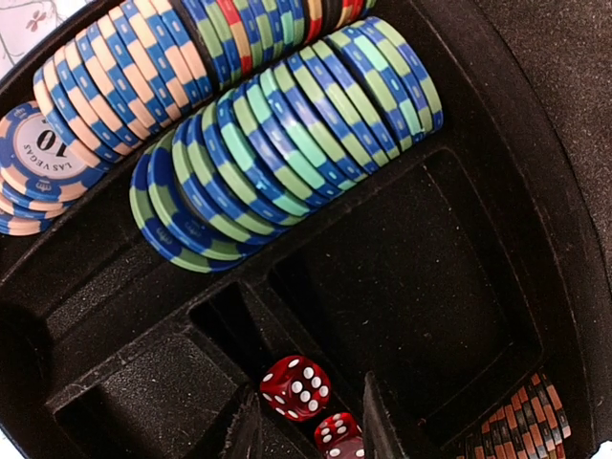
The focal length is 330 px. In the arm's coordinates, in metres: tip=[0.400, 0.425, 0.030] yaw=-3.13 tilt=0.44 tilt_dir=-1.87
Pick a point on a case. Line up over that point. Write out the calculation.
Case: pixel (449, 288)
Where the gripper would land: (311, 394)
Offset right in the image ~ 0.054 m
Offset up in the image ~ 0.027 m
Image right, in the arm's axes = (cos(yaw), sin(yaw)) = (cos(-3.13), sin(-3.13)) = (-1.000, -0.012)
Image up, in the arm's axes = (-sin(yaw), cos(yaw)) = (0.012, -1.000)
Move = offset right * image right + offset up * image up = 0.054 * (-1.000, -0.012) + 0.027 * (0.012, -1.000) = (-0.054, -0.028) m
Goal = tip + move = (0.400, 0.425) + (-0.054, -0.028) = (0.346, 0.397) m
Length of the move = sqrt((-0.054)**2 + (-0.028)**2) = 0.061 m
Lined up already (within 0.02 m)? 0.061 >= 0.02, so no
